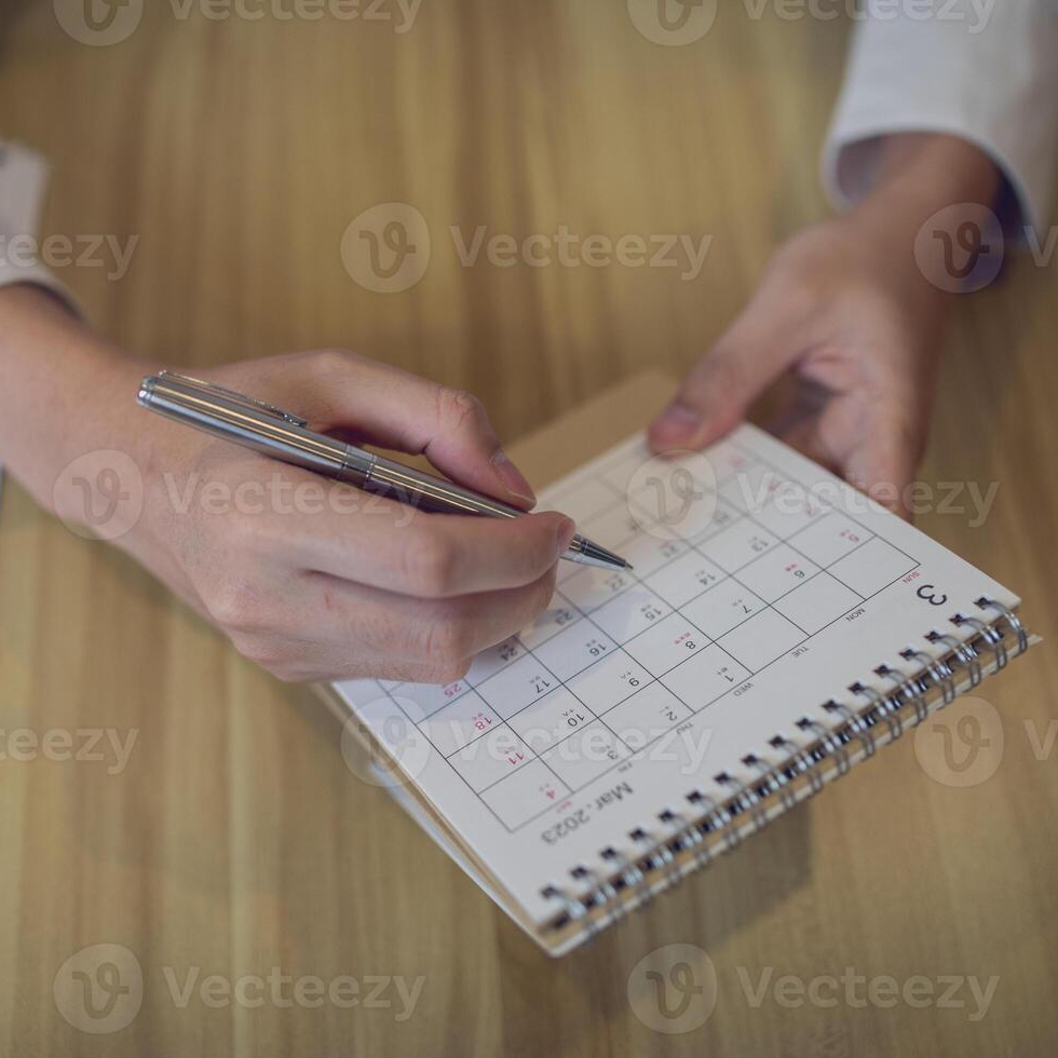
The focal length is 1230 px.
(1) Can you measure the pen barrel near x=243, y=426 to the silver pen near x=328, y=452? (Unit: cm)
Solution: ~2.2 centimeters
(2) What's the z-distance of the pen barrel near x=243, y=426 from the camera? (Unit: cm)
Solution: ~29.6 centimeters
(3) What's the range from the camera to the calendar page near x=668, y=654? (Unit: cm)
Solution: ~31.8 centimeters
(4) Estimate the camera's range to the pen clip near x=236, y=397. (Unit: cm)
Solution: ~30.0 centimeters
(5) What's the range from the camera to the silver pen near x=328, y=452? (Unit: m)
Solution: ~0.301 meters
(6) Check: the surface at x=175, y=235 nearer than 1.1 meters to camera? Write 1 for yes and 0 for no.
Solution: 1
